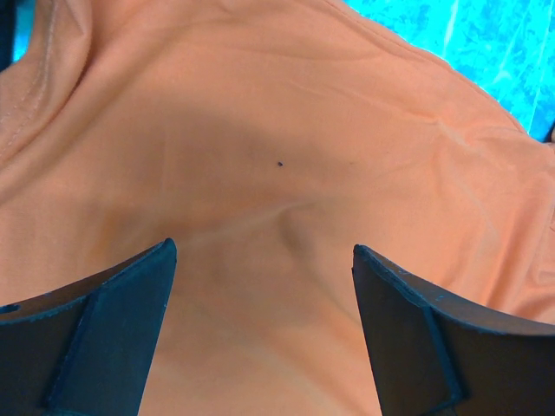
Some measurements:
Which of the spot at pixel (x=449, y=306) and the spot at pixel (x=521, y=92) is at the greater distance from the camera?
Answer: the spot at pixel (x=521, y=92)
Give the 3D distance separating the spot at pixel (x=66, y=338) and the spot at pixel (x=449, y=306). No need to be exact.
Answer: 3 inches
what depth is the spot at pixel (x=431, y=69) at
No need to be exact.
Answer: 9 inches
What's the as-the-crow-flies distance from the spot at pixel (x=448, y=16) to the spot at pixel (x=251, y=300)? No need to be exact.
Answer: 9 inches
